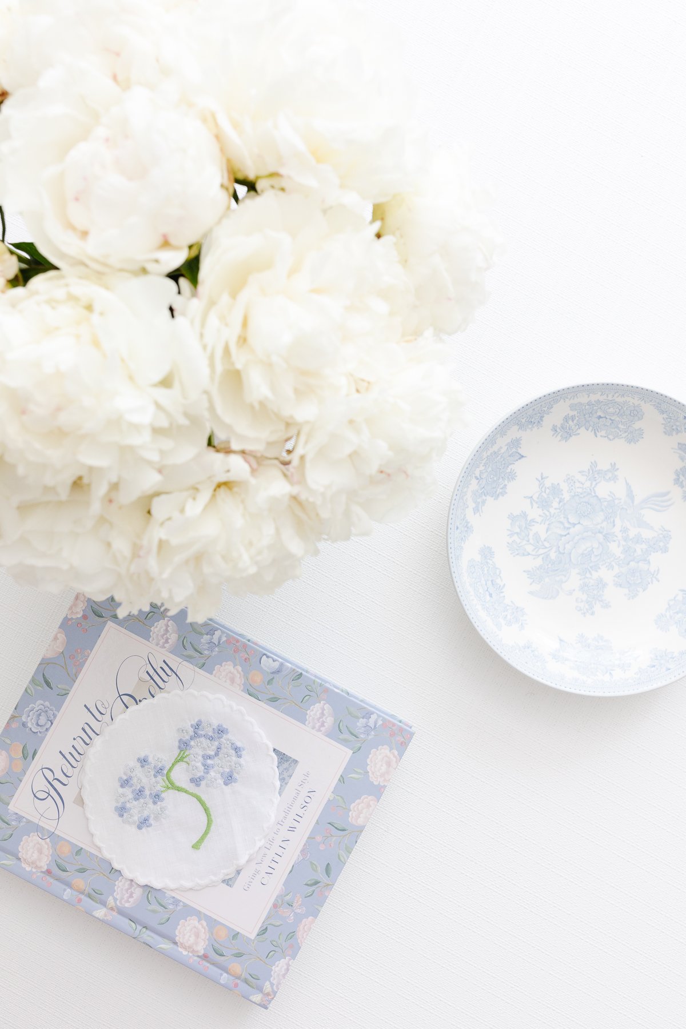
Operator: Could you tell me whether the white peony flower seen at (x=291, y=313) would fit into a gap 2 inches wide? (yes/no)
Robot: no
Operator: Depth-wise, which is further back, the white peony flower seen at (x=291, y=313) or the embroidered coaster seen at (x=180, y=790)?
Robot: the embroidered coaster
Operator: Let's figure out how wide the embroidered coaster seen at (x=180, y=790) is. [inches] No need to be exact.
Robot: about 6 inches
